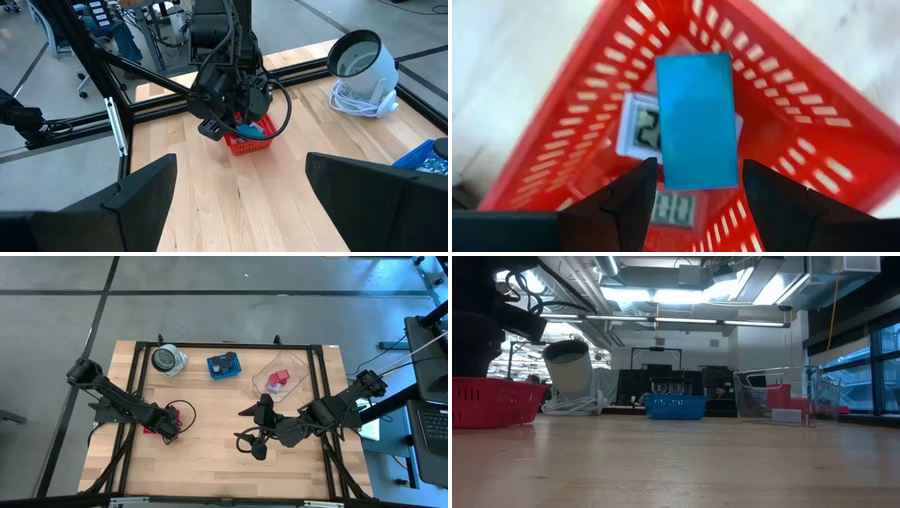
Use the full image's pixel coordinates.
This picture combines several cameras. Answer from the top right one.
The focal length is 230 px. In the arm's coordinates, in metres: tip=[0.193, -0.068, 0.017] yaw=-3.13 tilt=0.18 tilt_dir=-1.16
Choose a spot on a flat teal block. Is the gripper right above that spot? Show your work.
Flat teal block: at (696, 119)
Spot straight below the gripper: (699, 167)
Gap right in the picture ≈ -0.002 m
Gap up in the picture ≈ 0.024 m
Picture right, in the arm's axes = (cos(yaw), sin(yaw)) = (cos(-3.13), sin(-3.13)) = (-1.000, -0.012)
Picture up, in the arm's axes = (-sin(yaw), cos(yaw)) = (0.012, -1.000)
Move = gap right × picture right + gap up × picture up = -0.002 × (-1.000, -0.012) + 0.024 × (0.012, -1.000) = (0.002, -0.024) m
Target = tip + move = (0.193, -0.068) + (0.002, -0.024) = (0.195, -0.092) m
Distance to move = √(0.002² + (-0.024)²) = 0.024 m
Lined up (within 0.02 m)? 0.024 ≥ 0.02, so no
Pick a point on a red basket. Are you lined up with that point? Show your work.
Red basket: at (788, 90)
Spot straight below the gripper: (699, 167)
Gap right in the picture ≈ 0.036 m
Gap up in the picture ≈ 0.037 m
Picture right, in the arm's axes = (cos(yaw), sin(yaw)) = (cos(-3.13), sin(-3.13)) = (-1.000, -0.012)
Picture up, in the arm's axes = (-sin(yaw), cos(yaw)) = (0.012, -1.000)
Move = gap right × picture right + gap up × picture up = 0.036 × (-1.000, -0.012) + 0.037 × (0.012, -1.000) = (-0.036, -0.037) m
Target = tip + move = (0.193, -0.068) + (-0.036, -0.037) = (0.157, -0.105) m
Distance to move = √((-0.036)² + (-0.037)²) = 0.052 m
Lined up (within 0.02 m)? 0.052 ≥ 0.02, so no
